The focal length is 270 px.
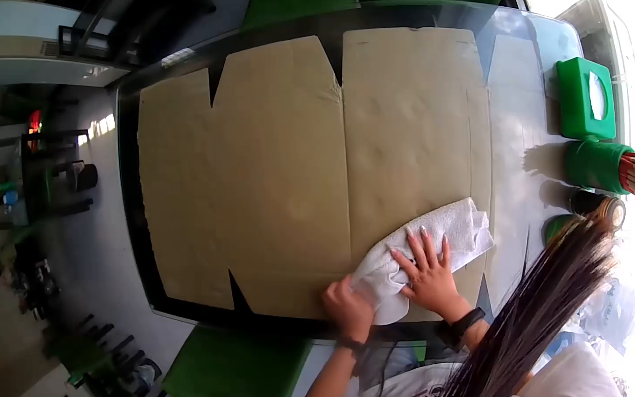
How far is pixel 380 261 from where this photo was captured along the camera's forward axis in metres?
0.46

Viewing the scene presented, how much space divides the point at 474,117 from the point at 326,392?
1.734 ft

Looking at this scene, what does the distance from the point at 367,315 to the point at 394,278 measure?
9.8 centimetres

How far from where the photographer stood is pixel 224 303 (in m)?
0.60

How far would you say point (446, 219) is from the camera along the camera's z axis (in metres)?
0.43

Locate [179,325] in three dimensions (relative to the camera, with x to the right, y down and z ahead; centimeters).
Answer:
(-106.4, 93.5, 169.6)

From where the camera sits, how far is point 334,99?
18.30 inches

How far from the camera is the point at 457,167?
0.43m

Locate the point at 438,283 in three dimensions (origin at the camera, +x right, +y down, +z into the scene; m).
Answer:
(0.207, 0.147, 0.419)

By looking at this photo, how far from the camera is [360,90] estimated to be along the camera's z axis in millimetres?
454

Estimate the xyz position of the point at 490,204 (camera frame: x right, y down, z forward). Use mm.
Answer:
(316, 8, 428)

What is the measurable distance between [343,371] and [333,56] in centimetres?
55.7

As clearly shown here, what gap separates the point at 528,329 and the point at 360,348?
1.280 feet

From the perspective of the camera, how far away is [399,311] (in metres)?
0.48

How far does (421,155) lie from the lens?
1.450ft

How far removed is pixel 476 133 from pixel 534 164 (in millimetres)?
274

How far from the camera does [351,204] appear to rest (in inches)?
19.59
